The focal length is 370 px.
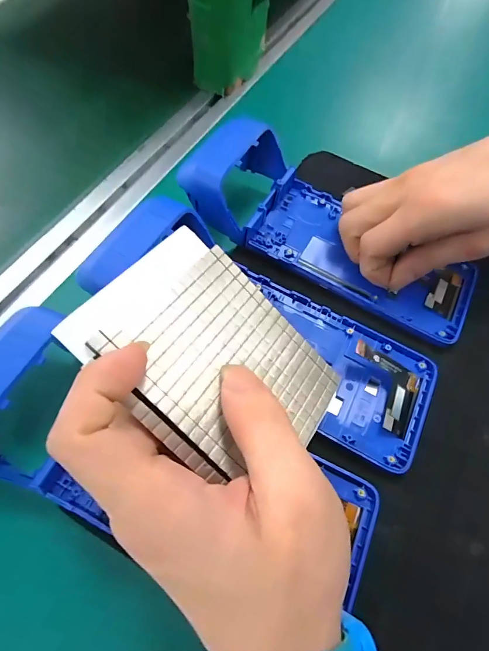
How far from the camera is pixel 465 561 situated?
0.206 meters

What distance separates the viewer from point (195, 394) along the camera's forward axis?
159 millimetres

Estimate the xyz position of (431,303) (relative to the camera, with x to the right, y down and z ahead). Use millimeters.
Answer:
(134, -16, 267)

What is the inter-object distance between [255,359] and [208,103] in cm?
33.4

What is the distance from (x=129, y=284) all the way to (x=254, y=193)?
207mm

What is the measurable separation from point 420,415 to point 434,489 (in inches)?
1.73

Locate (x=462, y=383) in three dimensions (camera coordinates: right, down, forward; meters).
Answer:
(0.146, 0.039, 0.249)

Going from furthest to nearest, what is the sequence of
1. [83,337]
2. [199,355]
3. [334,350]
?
1. [334,350]
2. [199,355]
3. [83,337]

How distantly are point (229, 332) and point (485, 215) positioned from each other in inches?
6.43

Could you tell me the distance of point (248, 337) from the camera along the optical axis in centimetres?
18.1

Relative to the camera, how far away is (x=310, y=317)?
0.256m

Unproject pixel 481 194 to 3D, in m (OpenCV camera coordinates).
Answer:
(0.134, -0.074, 0.210)

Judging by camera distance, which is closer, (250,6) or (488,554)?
(488,554)

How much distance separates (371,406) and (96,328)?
16.9 centimetres

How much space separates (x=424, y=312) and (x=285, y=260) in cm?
10.6

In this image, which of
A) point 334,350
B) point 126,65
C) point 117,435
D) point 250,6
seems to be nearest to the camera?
point 117,435

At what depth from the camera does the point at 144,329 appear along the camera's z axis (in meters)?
0.156

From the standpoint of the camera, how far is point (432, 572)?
20.4 centimetres

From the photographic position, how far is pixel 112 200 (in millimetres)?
321

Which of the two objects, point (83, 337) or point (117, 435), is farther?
point (83, 337)

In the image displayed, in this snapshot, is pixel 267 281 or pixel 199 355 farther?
pixel 267 281

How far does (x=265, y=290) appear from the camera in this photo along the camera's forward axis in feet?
0.857

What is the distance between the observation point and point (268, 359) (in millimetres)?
183
